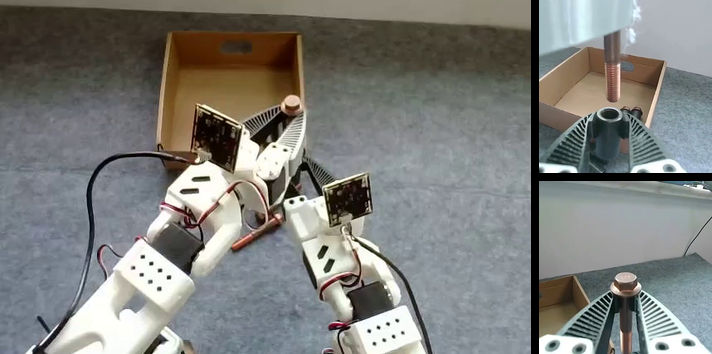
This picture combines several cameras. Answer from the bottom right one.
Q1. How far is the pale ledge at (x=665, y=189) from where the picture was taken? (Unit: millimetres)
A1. 466 mm

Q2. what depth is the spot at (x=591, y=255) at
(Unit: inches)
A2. 18.8 in

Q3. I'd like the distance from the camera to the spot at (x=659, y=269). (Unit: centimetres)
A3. 57.8 cm

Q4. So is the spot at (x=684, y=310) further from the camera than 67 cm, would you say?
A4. no

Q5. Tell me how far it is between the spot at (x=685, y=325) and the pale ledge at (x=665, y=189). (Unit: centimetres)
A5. 36.7 cm

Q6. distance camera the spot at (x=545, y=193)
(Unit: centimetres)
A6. 33.8 cm

